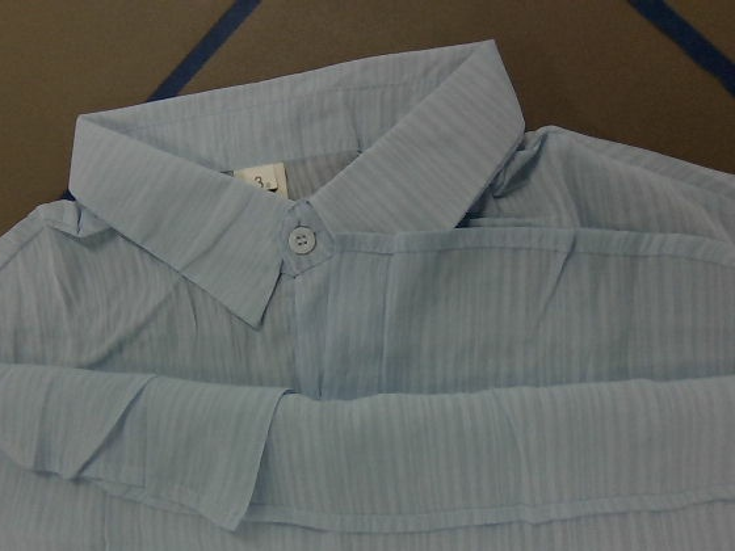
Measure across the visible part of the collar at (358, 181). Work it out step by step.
Physical size ≈ 19.1 cm
Edges: (118, 230), (512, 151)
Size in the image = √((512 − 118)² + (230 − 151)²) = 402 px
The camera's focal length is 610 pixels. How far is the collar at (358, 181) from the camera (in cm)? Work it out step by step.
Depth = focal length × physical size ÷ size in the image = 610 × 19.1 ÷ 402 = 29.0 cm
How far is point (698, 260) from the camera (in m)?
0.255
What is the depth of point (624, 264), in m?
0.261
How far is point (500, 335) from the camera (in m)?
0.270
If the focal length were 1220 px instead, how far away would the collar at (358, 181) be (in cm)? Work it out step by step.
Depth = focal length × physical size ÷ size in the image = 1220 × 19.1 ÷ 402 = 58.0 cm
